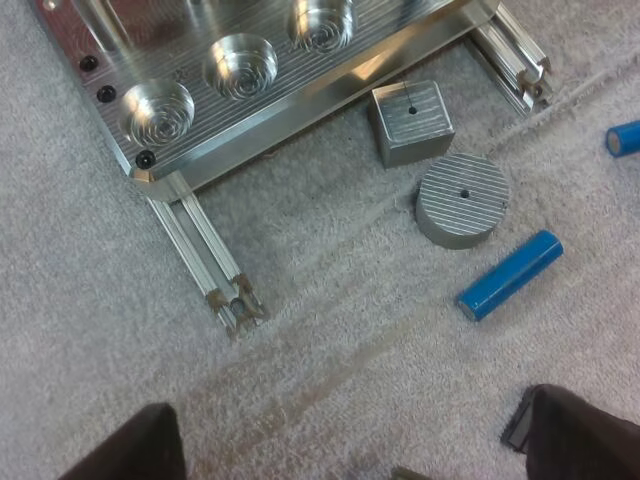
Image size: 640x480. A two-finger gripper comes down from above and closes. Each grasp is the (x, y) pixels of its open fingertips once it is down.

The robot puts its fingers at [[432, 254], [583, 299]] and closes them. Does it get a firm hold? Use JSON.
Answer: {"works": false, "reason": "blocked"}

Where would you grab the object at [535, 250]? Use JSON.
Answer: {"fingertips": [[451, 328], [559, 226]]}

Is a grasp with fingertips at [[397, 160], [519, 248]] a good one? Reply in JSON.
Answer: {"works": false, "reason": "blocked"}

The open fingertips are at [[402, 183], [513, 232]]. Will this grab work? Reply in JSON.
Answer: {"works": true}

